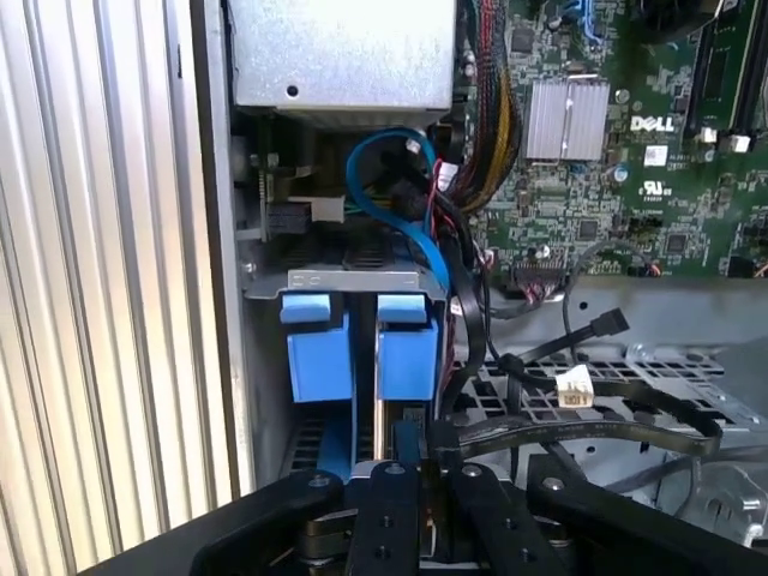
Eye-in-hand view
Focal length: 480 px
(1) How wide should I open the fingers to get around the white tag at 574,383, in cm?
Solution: about 1.5 cm
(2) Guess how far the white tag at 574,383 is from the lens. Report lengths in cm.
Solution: about 19.9 cm
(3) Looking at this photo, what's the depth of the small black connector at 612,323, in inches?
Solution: about 10.9 in
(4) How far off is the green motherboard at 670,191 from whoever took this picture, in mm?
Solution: about 287 mm
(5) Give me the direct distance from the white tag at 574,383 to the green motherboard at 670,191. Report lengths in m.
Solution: about 0.163 m
